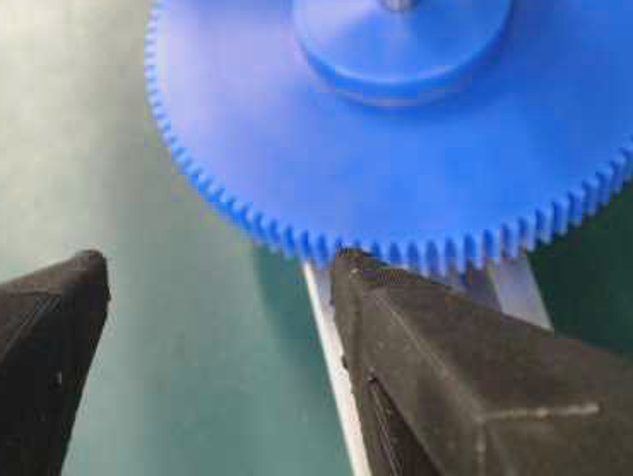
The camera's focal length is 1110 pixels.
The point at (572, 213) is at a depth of 29.4 cm.
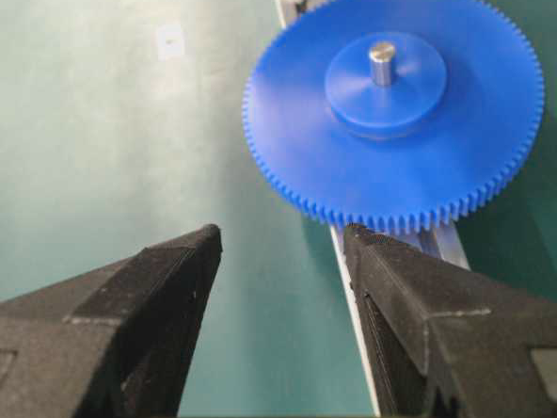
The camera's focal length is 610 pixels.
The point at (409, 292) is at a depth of 9.6 cm.
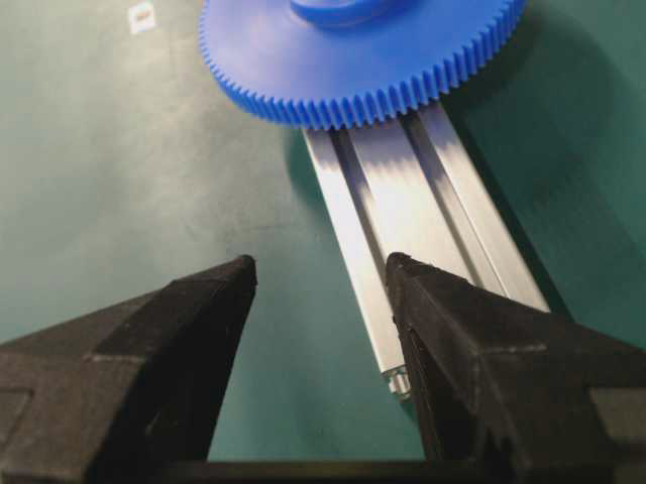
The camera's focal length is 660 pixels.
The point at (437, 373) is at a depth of 12.4 cm.
